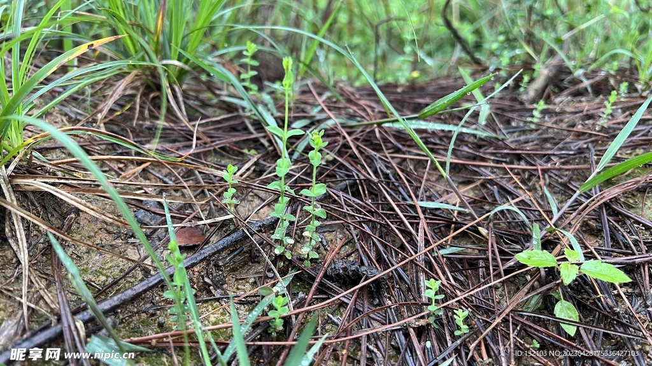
Query: Whats the length of the tiny green sprout located at (283, 168)
In inches, please. Tell me briefly.
Result: It's 4.5 inches long.
Query: How long is the light green new leaf located at (603, 271), as best you can tell in inches? Tell me briefly.
Result: It measures roughly 1.1 inches.
Query: Looking at this photo, is the green grass blade located at (85, 291) or the light green new leaf located at (603, 271) farther from where the picture was taken? Tell me briefly.
Result: The more distant is the light green new leaf.
Query: What gripper opening do I need for the broad grass leaf located at (453, 98) in inches? Tell me briefly.
Result: Close to 0.3 inches.
Query: So how far away from us is the tiny green sprout located at (283, 168) in this picture in inches? Tell me briefly.
Result: It's about 10.1 inches away.
